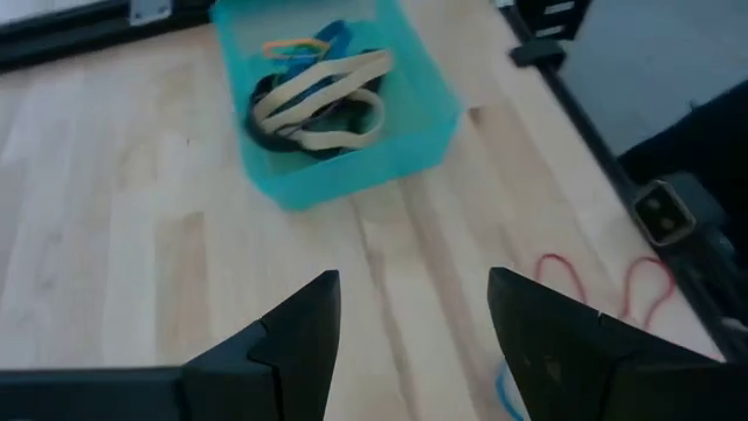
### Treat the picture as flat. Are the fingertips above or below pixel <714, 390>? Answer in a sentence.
In the picture, the fingertips are above pixel <714, 390>.

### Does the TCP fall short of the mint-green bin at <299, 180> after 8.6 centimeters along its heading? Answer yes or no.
yes

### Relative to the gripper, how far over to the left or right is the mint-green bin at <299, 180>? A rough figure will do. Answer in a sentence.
The sideways correction needed to align the end effector with the mint-green bin at <299, 180> is 0.07 meters left.

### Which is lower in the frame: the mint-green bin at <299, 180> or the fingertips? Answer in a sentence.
In the frame, the fingertips appear lower than the mint-green bin at <299, 180>.

